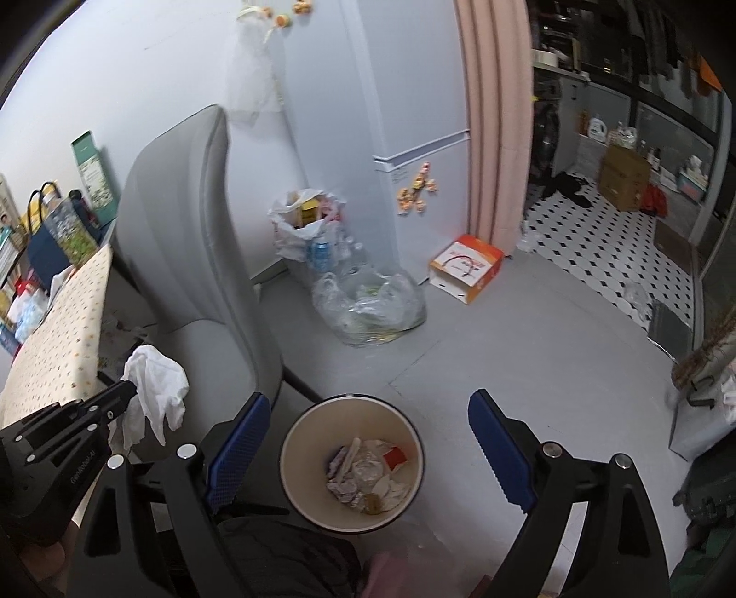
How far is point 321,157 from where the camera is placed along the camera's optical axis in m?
0.90

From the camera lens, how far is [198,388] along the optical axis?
507 millimetres

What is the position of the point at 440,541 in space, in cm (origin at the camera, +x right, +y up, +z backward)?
(20.4, -62.8, -58.0)

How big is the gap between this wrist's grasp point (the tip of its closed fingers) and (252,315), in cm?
34.5

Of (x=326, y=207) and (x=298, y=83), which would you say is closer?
(x=298, y=83)

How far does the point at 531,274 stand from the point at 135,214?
56.54 inches

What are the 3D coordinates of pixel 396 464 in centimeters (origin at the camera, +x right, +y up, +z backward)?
(6.7, -34.9, -59.4)

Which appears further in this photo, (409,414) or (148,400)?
(409,414)

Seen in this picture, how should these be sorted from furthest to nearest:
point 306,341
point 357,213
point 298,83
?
point 306,341 → point 357,213 → point 298,83

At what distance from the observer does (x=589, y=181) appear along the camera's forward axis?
1612 mm

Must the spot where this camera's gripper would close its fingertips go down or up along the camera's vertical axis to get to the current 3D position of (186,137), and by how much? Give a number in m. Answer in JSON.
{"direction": "up", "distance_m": 0.338}

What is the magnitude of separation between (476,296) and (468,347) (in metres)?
0.25

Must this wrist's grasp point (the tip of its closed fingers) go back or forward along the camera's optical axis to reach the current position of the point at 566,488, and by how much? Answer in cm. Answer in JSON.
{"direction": "back", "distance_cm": 7.9}

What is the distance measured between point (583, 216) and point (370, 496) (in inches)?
74.94

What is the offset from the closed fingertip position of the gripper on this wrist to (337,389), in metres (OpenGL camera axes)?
(-0.103, -0.215, -0.807)

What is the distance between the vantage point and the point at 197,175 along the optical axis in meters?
0.29

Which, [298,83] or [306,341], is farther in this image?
[306,341]

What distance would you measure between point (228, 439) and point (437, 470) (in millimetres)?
801

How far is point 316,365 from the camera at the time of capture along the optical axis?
39.79 inches

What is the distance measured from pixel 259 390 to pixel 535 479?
1.660 feet

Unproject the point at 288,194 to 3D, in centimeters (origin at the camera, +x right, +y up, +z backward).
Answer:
(-34.1, 52.3, -110.9)

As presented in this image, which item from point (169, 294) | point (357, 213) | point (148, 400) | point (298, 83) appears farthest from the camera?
point (357, 213)

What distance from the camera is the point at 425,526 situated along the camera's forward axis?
616mm

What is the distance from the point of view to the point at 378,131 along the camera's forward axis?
0.64 metres

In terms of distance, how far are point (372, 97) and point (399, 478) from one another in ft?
3.05

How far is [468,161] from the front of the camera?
935 millimetres

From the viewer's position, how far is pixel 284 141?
97.7cm
